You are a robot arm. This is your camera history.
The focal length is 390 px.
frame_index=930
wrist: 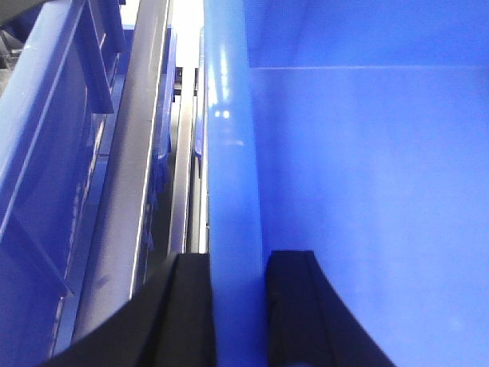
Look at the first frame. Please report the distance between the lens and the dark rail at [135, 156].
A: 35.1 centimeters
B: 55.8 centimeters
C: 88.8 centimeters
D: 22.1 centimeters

A

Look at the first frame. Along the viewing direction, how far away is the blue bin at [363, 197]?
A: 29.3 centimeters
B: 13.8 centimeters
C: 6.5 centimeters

A

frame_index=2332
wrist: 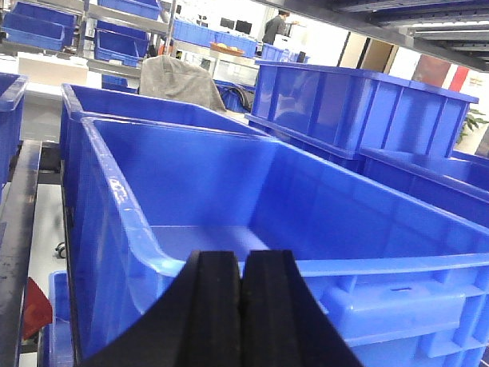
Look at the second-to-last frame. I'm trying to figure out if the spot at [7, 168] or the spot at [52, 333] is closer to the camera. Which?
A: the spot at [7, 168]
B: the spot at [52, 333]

A

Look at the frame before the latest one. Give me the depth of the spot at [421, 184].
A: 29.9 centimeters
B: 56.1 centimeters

A

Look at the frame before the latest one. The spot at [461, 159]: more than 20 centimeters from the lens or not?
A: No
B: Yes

B

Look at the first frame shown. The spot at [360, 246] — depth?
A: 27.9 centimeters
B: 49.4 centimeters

A

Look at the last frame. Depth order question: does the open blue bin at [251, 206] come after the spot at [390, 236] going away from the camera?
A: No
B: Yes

B

